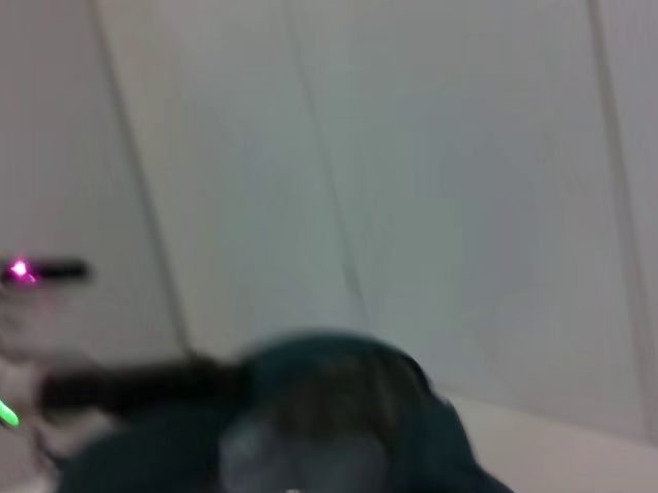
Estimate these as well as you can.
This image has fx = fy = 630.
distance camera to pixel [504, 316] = 55 centimeters
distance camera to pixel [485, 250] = 55 centimeters
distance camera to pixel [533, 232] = 50 centimeters
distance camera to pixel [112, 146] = 128 centimeters
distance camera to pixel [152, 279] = 133 centimeters
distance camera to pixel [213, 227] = 107 centimeters
